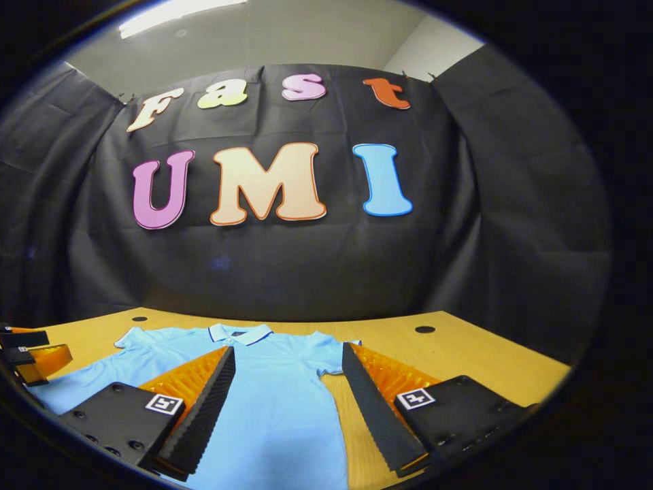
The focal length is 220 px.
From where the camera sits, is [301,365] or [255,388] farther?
[301,365]

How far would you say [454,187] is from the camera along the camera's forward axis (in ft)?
2.318

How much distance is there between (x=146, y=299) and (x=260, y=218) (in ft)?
1.794

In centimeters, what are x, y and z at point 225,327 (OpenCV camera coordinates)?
(-26.9, 25.8, 51.3)

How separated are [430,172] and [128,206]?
114.2 cm

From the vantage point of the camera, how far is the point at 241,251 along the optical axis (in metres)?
0.614

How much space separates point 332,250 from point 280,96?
0.734m

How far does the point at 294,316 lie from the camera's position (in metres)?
0.634

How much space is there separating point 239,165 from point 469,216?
854 millimetres

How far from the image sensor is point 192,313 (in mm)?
593

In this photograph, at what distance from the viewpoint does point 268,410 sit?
21.1 cm

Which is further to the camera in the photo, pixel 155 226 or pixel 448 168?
pixel 448 168

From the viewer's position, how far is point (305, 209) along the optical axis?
647mm

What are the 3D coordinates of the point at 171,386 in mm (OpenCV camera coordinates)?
(-72, 80, 64)

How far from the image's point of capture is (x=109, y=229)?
0.527 metres

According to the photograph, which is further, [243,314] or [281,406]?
[243,314]

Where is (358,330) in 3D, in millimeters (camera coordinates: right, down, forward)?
(95, 258, 545)

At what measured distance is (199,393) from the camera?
0.066 meters

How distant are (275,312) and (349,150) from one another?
0.648m

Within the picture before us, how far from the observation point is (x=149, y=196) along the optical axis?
0.562 metres

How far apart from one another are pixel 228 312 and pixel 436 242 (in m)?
0.741

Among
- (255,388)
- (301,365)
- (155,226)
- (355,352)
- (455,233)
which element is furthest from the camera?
(455,233)

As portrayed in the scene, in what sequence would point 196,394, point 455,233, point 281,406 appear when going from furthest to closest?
1. point 455,233
2. point 281,406
3. point 196,394
